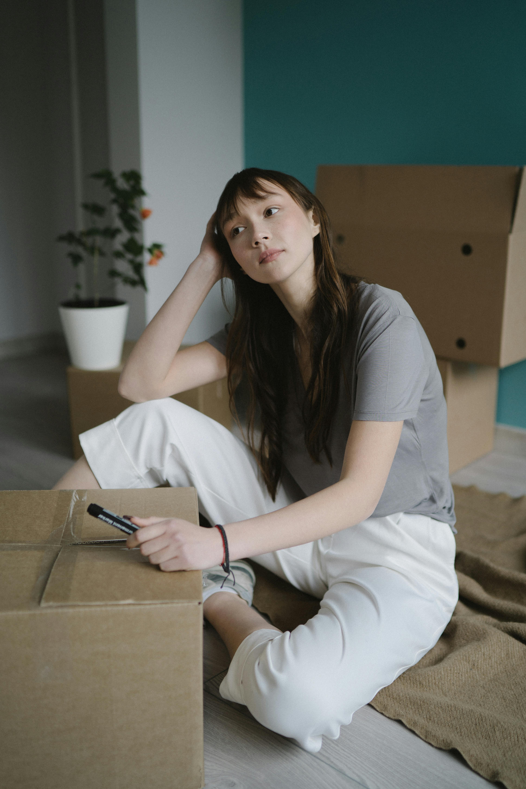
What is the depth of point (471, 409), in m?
1.943
